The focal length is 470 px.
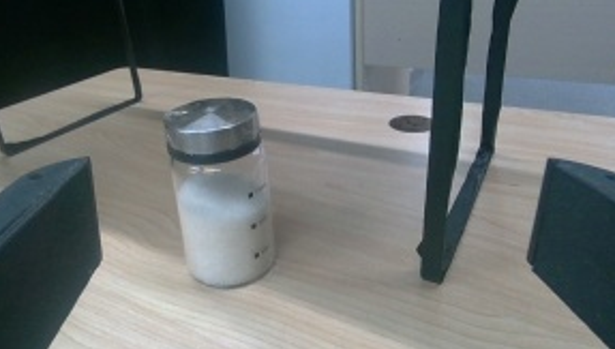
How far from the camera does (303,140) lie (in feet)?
1.881

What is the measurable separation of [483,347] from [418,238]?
0.367ft

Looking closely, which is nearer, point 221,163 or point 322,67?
point 221,163

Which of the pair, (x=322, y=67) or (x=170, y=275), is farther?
(x=322, y=67)

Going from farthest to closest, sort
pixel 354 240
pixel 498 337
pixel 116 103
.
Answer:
pixel 116 103 → pixel 354 240 → pixel 498 337

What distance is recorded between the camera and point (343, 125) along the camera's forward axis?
0.612 m

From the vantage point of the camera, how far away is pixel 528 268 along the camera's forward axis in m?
0.349

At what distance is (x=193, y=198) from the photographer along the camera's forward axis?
312 mm

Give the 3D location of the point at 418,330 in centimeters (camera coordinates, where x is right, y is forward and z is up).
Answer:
(6.8, 30.0, -9.6)

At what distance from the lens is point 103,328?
12.10 inches

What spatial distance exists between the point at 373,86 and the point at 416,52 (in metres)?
0.309

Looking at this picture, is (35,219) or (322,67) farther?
(322,67)

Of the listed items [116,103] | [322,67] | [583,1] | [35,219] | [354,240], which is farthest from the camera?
[322,67]

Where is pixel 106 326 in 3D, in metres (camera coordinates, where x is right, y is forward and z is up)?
(-0.135, 0.309, -0.102)

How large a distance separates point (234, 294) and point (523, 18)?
1.582 m

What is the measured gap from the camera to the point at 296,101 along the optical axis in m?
0.710

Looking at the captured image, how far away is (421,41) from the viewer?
1775 mm

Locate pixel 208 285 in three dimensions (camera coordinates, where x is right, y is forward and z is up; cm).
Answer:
(-7.2, 34.2, -8.1)

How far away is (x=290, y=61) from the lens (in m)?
2.004

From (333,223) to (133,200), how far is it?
0.664ft

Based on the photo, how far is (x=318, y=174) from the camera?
491 mm

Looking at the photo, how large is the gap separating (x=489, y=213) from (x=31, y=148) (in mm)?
558

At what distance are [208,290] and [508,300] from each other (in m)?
0.204
